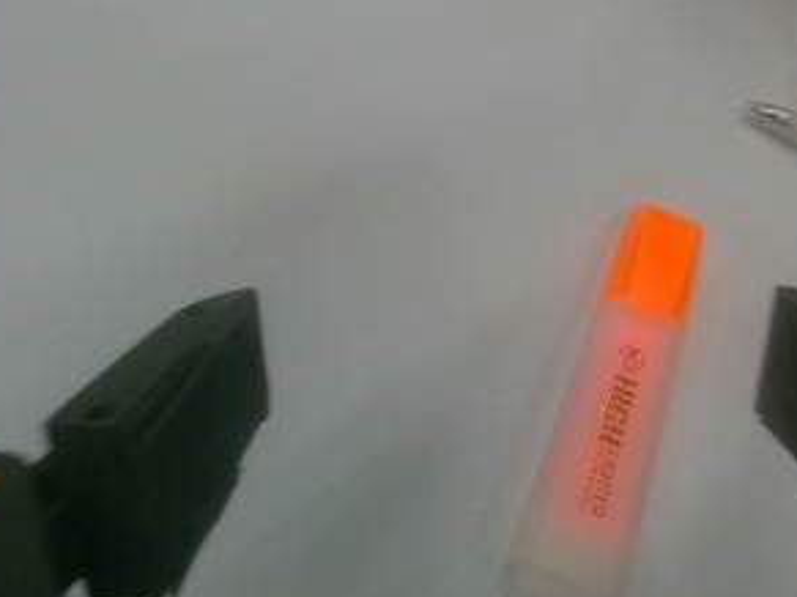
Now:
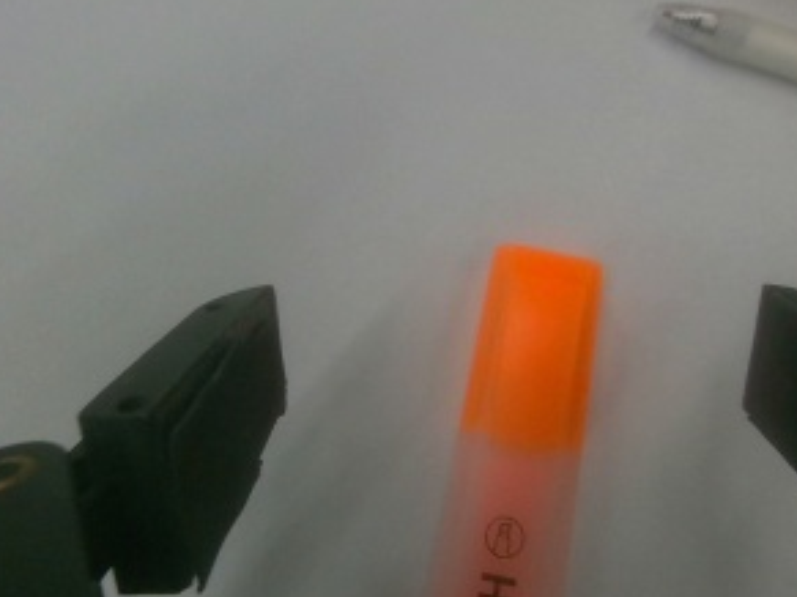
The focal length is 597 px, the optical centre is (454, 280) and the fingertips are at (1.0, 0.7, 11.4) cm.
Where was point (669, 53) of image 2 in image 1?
[753, 135]
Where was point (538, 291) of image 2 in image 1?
[663, 229]
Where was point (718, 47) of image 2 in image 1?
[788, 135]
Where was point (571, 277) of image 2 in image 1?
[684, 228]
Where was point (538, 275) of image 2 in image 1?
[663, 221]
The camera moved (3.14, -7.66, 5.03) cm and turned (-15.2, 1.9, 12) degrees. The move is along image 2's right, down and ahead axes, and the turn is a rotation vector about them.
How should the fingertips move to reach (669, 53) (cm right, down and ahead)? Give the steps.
In image 1: (753, 135)
Lens distortion: small
With the camera's turn undone = (753, 135) rotated by (15.2, -1.9, -12) degrees = (706, -111)
Parallax in y = -111 - 53 = -164 px
Pixels from centre = -111 - 280 = -391 px
Depth = (focal length × move down - pixels from centre × move ahead) / parallax = (597 × (-7.66) - (-391) × 5.03) / (-164) = (-4573.02 - (-1966.73)) / (-164) = -2606.29 / (-164) = 15.9 cm
Right of the camera = (x - centre x) × depth / focal length = (669 - 454) × 15.9 / 597 = 5.7 cm
Down from the camera = (y - centre y) × depth / focal length = (53 - 280) × 15.9 / 597 = -6.0 cm
Offset = (right, down, depth) - fingertips = (5.7, -6.0, 15.9) - (1.0, 0.7, 11.4) = (4.7, -6.7, 4.5) cm
Between the fingers? no
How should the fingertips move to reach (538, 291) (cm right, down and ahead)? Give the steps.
In image 1: (663, 229)
Lens distortion: small
With the camera's turn undone = (663, 229) rotated by (15.2, -1.9, -12) degrees = (622, 20)
Parallax in y = 20 - 291 = -271 px
Pixels from centre = 20 - 280 = -260 px
Depth = (focal length × move down - pixels from centre × move ahead) / parallax = (597 × (-7.66) - (-260) × 5.03) / (-271) = (-4573.02 - (-1307.8)) / (-271) = -3265.22 / (-271) = 12.0 cm
Right of the camera = (x - centre x) × depth / focal length = (538 - 454) × 12.0 / 597 = 1.7 cm
Down from the camera = (y - centre y) × depth / focal length = (291 - 280) × 12.0 / 597 = 0.2 cm
Offset = (right, down, depth) - fingertips = (1.7, 0.2, 12.0) - (1.0, 0.7, 11.4) = (0.7, -0.5, 0.6) cm
Between the fingers? maybe
